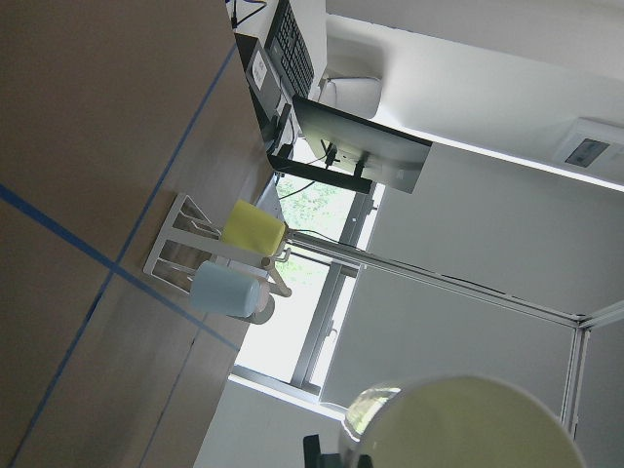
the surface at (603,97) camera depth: 7 feet.
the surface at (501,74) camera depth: 7 feet.
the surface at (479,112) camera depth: 8 feet.
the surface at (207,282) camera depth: 2 feet.
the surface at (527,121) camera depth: 8 feet.
